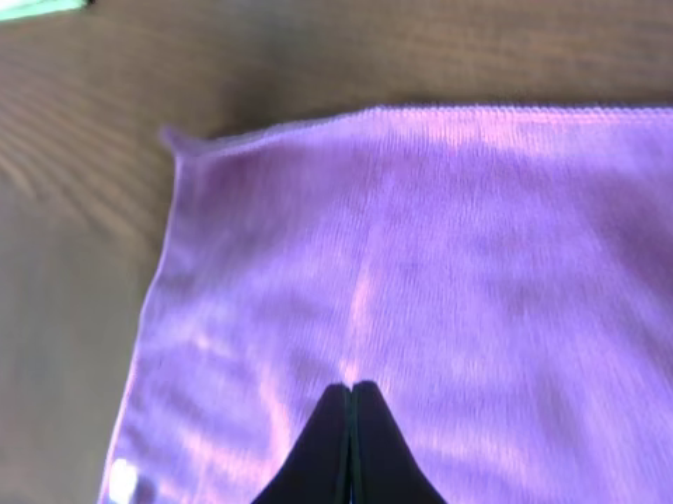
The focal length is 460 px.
| camera depth of the spot at pixel x=638, y=364 | 158 mm |
| camera depth of the spot at pixel x=299, y=324 | 226 mm |
| lens-to-spot at pixel x=456, y=464 distance | 184 mm |
